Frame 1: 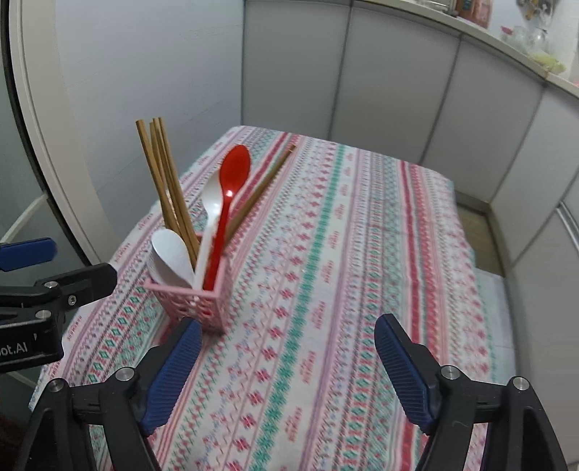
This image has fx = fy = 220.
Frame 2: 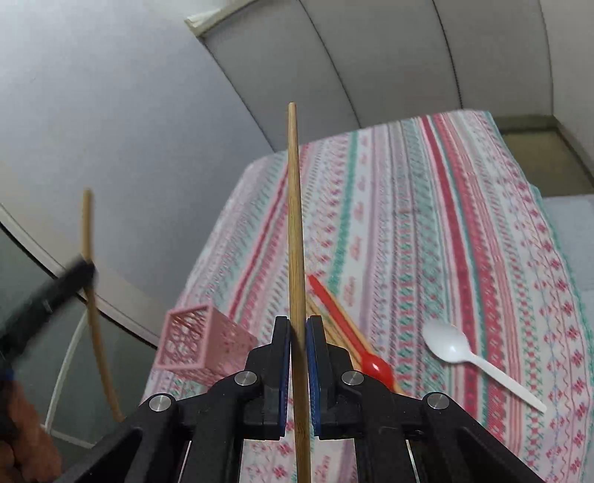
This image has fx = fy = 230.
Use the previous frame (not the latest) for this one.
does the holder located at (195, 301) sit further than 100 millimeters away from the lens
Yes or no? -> yes
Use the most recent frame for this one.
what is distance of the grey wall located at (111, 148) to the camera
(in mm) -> 492 millimeters
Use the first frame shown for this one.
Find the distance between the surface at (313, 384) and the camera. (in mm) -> 263 millimeters
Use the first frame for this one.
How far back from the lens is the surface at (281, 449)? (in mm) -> 207 millimeters
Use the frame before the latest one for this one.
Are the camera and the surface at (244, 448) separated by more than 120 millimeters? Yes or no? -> yes
